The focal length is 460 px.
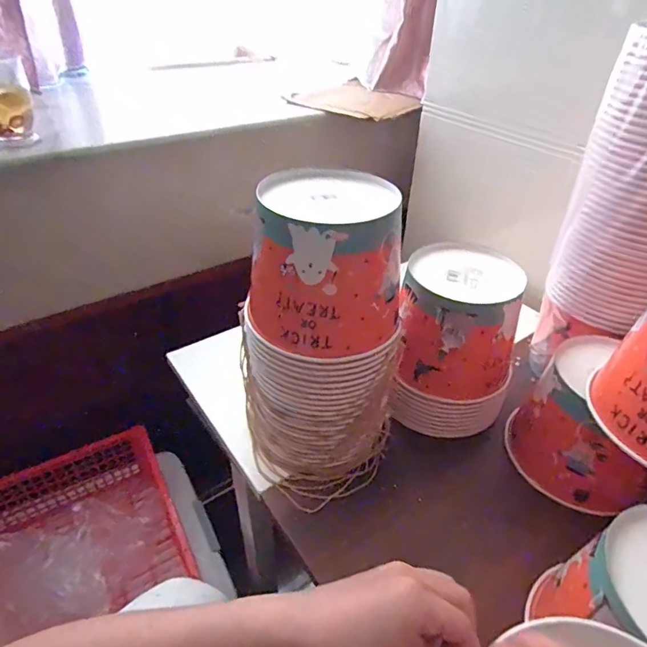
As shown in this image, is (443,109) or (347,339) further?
(443,109)

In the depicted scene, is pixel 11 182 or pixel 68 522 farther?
pixel 68 522

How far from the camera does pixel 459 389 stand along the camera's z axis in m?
0.543

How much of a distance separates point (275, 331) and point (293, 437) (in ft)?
0.475

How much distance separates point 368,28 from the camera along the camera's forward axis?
2.201 meters

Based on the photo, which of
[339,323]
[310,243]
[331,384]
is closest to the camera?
[310,243]

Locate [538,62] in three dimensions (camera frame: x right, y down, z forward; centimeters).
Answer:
(37.7, -45.8, 80.1)

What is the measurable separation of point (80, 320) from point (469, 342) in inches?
26.46

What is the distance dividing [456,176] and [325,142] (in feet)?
0.977

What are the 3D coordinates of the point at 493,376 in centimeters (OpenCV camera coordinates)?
(19.9, 6.2, 53.4)

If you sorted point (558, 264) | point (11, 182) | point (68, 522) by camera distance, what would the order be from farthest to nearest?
1. point (68, 522)
2. point (11, 182)
3. point (558, 264)

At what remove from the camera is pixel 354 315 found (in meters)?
0.418

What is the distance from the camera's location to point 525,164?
34.87 inches

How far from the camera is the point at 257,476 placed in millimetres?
534

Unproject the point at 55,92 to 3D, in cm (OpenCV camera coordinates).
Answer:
(-77.1, -66.3, 131.0)

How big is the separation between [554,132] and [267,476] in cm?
77.4

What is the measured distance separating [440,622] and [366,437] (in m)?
0.281

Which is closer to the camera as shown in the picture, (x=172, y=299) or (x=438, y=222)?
(x=172, y=299)

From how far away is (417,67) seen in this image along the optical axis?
113.4 centimetres

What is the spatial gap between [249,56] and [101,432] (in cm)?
144.8

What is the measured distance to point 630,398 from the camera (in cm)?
40.3

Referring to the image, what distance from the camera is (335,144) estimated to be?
40.84 inches

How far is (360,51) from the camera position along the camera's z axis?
2237 millimetres
